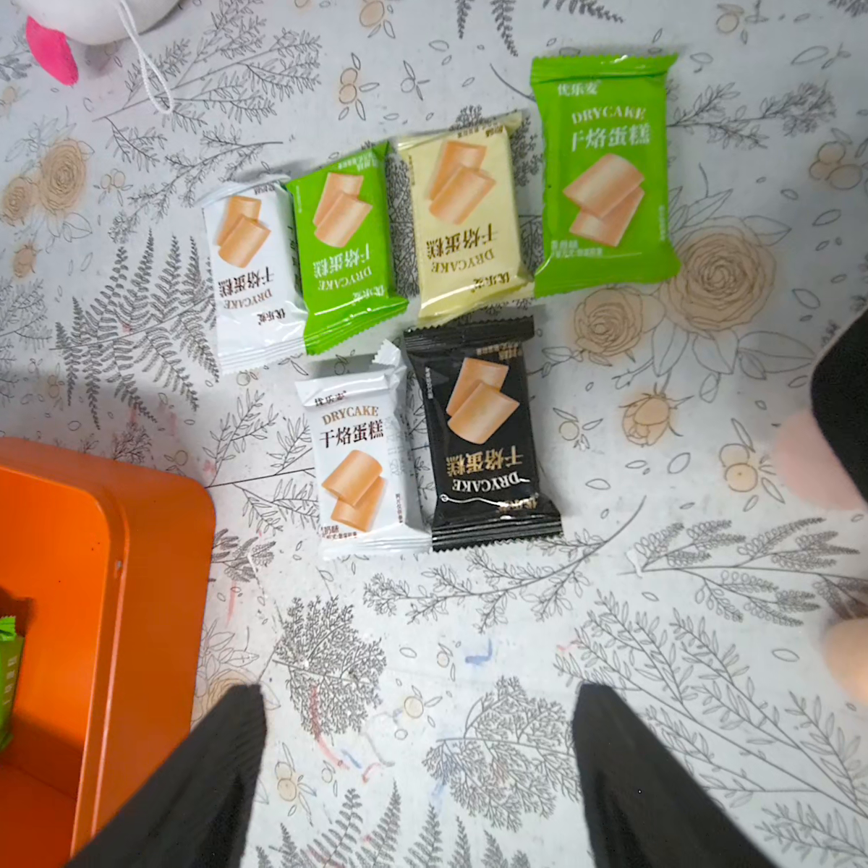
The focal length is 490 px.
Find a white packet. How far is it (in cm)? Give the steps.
Position in the image: (369, 504)
Edge pixels: (315, 460), (406, 446)
Apparent span = √((406 - 315)² + (460 - 446)²) = 92 px
Physical span ≈ 4.3 cm
Distance from the camera = focal length × physical span / apparent span = 490 × 4.3 / 92 = 22.9 cm
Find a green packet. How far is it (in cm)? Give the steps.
Position in the image: (601, 98)
Edge pixels: (545, 176), (666, 174)
Apparent span = √((666 - 545)² + (176 - 174)²) = 121 px
Physical span ≈ 4.4 cm
Distance from the camera = focal length × physical span / apparent span = 490 × 4.4 / 121 = 17.8 cm
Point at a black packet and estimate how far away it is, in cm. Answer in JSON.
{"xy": [490, 501], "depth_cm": 19.6}
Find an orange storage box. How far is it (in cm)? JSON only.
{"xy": [75, 537], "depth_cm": 28.3}
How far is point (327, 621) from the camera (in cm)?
23.4
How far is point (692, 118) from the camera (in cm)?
19.0
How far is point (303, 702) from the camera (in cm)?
23.7
